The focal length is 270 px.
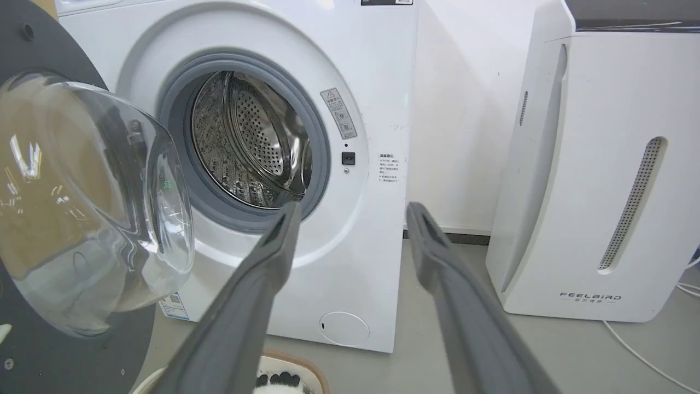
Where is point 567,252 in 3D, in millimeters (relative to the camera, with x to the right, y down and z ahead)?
(494, 130, 598)

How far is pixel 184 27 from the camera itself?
41.1 centimetres

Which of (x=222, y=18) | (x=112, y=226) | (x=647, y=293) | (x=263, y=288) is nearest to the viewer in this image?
(x=263, y=288)

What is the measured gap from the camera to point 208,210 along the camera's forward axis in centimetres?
55.3

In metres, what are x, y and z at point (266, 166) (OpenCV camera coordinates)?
(-0.274, -0.096, 0.888)

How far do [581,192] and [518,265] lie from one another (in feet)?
0.80

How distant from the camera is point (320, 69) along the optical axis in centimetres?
39.4

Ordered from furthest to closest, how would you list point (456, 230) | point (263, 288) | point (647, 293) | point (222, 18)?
point (456, 230) > point (647, 293) > point (222, 18) > point (263, 288)

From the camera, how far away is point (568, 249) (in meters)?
0.59

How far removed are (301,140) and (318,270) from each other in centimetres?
44.4

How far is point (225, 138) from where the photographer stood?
2.453 ft

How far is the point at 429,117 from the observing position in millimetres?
849

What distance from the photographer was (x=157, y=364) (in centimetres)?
61.0

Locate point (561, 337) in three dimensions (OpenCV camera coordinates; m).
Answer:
(0.535, 0.360, 0.657)

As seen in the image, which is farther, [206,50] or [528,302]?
[528,302]

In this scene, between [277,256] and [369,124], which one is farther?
[369,124]

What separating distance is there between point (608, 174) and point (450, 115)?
0.43 metres

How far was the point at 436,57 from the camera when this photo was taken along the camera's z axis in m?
0.77

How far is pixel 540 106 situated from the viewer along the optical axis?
0.55 metres

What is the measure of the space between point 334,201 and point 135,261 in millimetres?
296

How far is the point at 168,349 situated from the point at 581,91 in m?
1.04

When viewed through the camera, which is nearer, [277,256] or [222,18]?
[277,256]

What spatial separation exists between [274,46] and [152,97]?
256 millimetres
